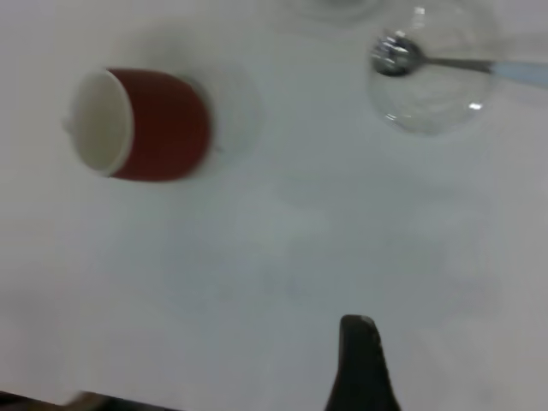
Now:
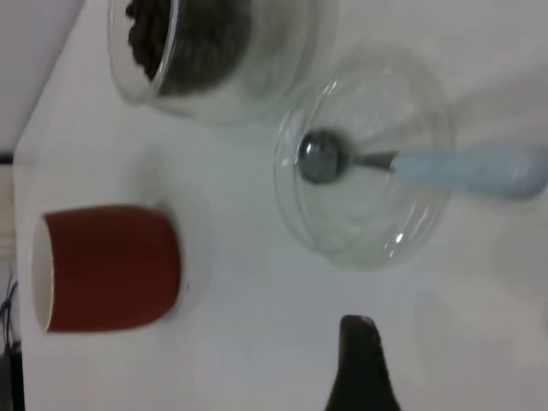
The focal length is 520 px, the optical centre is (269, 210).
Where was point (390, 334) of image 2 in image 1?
[441, 176]
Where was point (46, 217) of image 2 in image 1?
[111, 71]
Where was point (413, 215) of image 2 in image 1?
[472, 101]
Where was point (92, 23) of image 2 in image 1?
out of view
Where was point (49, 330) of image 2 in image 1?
[111, 176]
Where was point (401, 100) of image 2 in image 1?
[475, 25]
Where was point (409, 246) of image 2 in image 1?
[466, 120]
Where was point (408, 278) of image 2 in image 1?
[462, 141]
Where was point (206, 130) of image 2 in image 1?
[258, 17]
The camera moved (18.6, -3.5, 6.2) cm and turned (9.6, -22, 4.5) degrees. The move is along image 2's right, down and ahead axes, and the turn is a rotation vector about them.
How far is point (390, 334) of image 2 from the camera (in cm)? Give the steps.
Match in image 1: (441, 176)
Lens distortion: small
Corrected for the turn = (441, 176) rotated by (-9.6, 22, -4.5) degrees = (710, 241)
Shift in x = 710 − 390 = 320 px
Pixels from centre = 710 − 269 = 441 px
Depth = (focal length × move right − pixels from centre × move ahead) ÷ shift = (520 × 18.6 − 441 × 6.2) ÷ 320 = (9672 − 2734.2) ÷ 320 = 6937.8 ÷ 320 = 21.7 cm
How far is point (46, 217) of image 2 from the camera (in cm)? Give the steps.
Match in image 1: (111, 71)
Lens distortion: small
Corrected for the turn = (111, 71) rotated by (-9.6, 22, -4.5) degrees = (311, 170)
Shift in x = 311 − 46 = 265 px
Pixels from centre = 311 − 269 = 42 px
Depth = (focal length × move right − pixels from centre × move ahead) ÷ shift = (520 × 18.6 − 42 × 6.2) ÷ 265 = (9672 − 260.4) ÷ 265 = 9411.6 ÷ 265 = 35.5 cm
